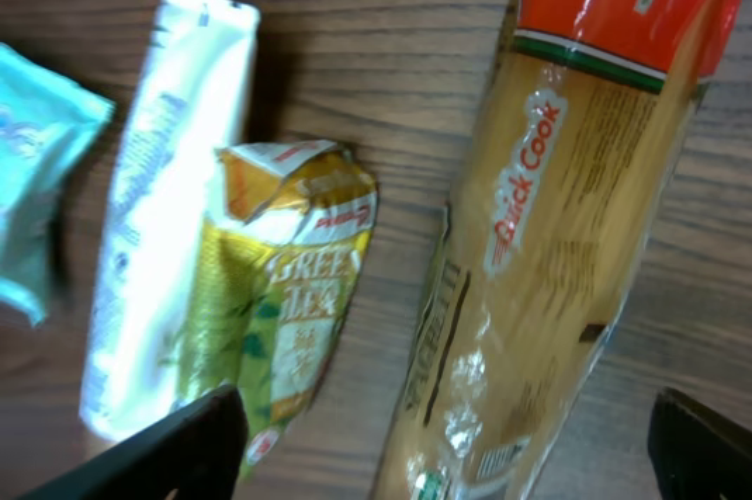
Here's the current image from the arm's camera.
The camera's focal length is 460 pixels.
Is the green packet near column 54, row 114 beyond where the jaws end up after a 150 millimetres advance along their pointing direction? No
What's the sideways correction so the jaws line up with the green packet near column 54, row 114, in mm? The horizontal offset in the image from the tool tip to the green packet near column 54, row 114 is 166 millimetres left.
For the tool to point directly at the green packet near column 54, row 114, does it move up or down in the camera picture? In the gripper's camera frame, the direction toward the green packet near column 54, row 114 is up.
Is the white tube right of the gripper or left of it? In this image, the white tube sits on the gripper's left.
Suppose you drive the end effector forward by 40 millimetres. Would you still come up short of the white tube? Yes
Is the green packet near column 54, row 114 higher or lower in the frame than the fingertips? The green packet near column 54, row 114 is higher in the frame.
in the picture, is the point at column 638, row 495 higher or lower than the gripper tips In the picture, the point at column 638, row 495 appears lower than the gripper tips.
